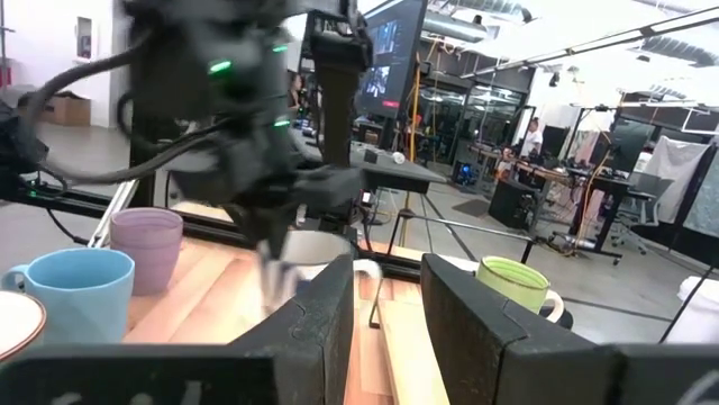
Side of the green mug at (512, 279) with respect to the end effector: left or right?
Right

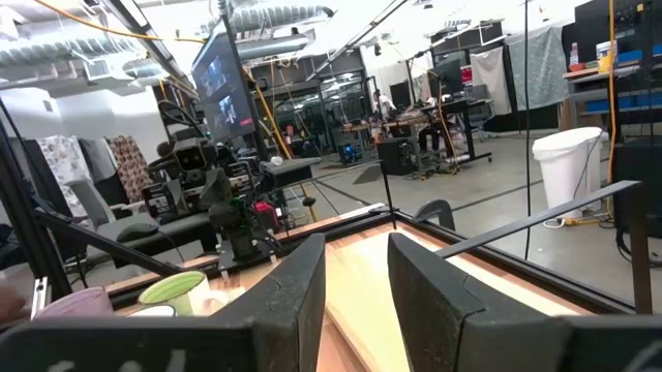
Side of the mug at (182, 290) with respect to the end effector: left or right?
Left

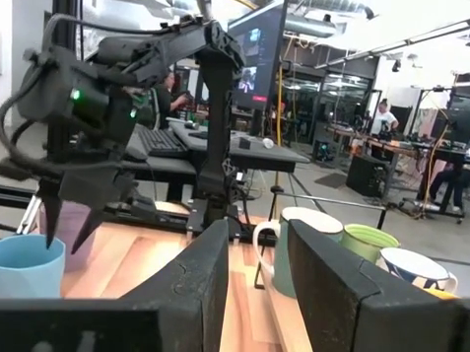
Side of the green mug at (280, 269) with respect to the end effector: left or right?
Right

